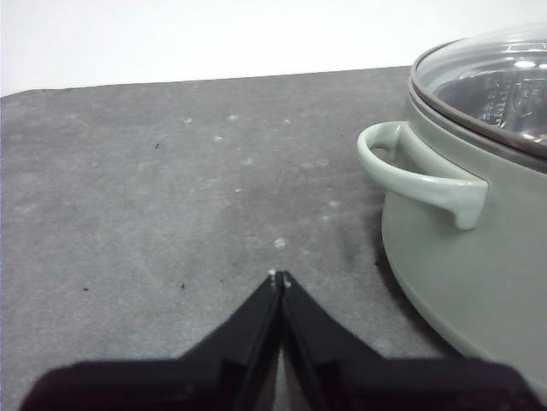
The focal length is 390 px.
**Question:** Say the depth of the spot at pixel <506, 54>. Round it. Say it as you would aloud.
**Answer:** Twenty-eight centimetres

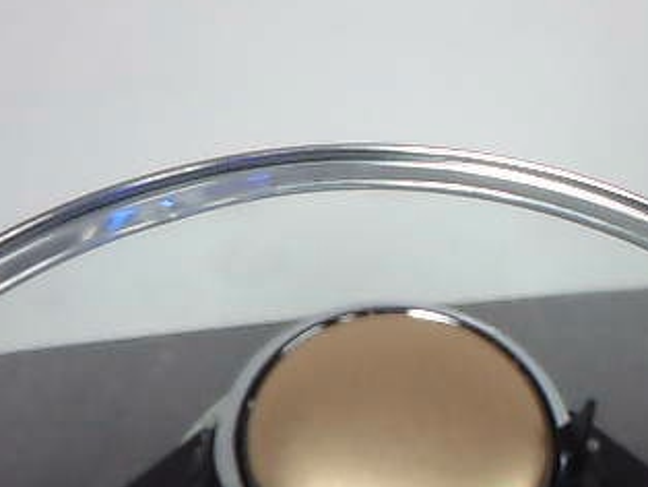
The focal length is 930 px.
**Question:** Say the depth of the spot at pixel <362, 27>. Round it. Say it as you would aloud.
**Answer:** Seventy-four centimetres

